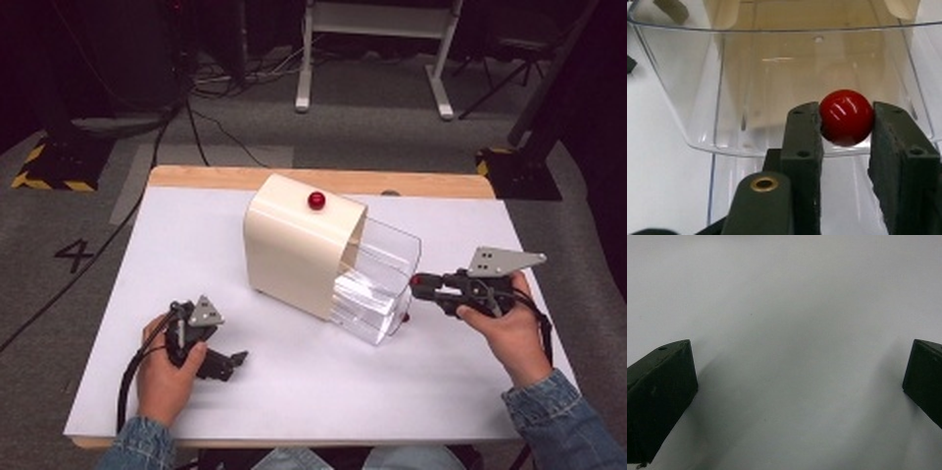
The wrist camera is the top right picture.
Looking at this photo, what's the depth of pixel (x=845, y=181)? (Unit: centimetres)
24.0 cm
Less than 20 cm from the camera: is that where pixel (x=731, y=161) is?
no
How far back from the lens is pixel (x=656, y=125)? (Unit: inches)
11.6 in
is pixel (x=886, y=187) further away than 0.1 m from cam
no
